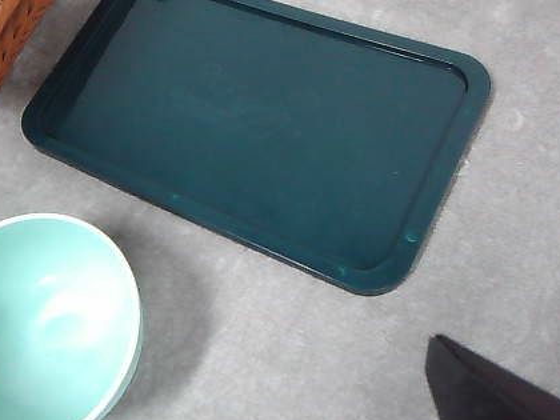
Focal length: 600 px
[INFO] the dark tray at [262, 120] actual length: 27.0 centimeters
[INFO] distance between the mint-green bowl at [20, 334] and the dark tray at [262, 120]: 19.2 centimeters
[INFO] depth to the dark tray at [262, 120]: 37.5 centimeters
